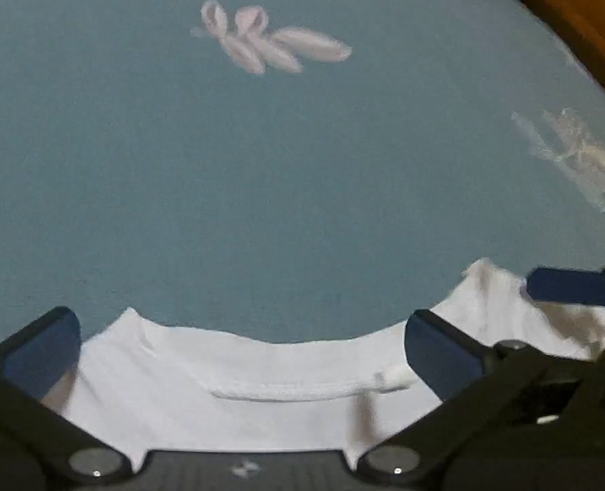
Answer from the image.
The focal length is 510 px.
Of the two, point (469, 292) and point (233, 347), which one is farther back? Point (469, 292).
how far away is point (125, 468) from the camera in this shot
Measure in cm. 6.6 centimetres.
Depth order question: does point (492, 143) come after point (233, 38) going away from the camera? Return a boolean. True
Give me the depth of point (496, 421). Measure in cm. 8.0 centimetres.
Depth reading at point (421, 178) (cm)? 29.9 centimetres.
dist point (125, 468) to point (233, 347) (cm)? 11.0 centimetres.
